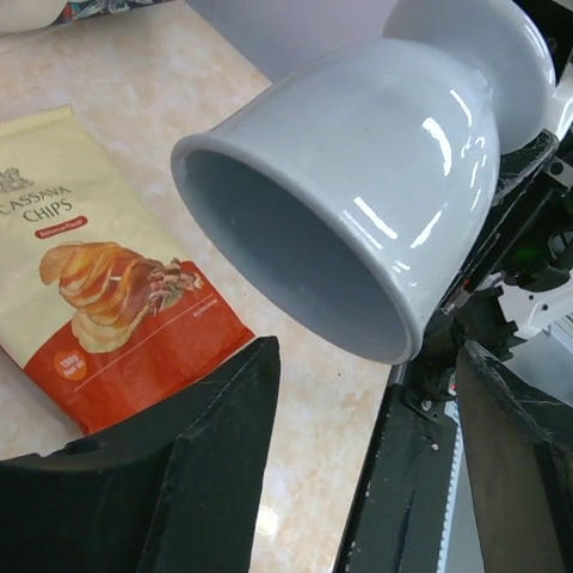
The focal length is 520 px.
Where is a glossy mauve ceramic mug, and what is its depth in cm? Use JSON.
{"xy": [338, 179], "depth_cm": 12.3}
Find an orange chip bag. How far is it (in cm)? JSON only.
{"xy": [14, 211], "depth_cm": 41.9}
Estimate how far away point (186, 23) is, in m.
0.706
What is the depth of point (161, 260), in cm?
49.0
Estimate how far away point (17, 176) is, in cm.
44.6
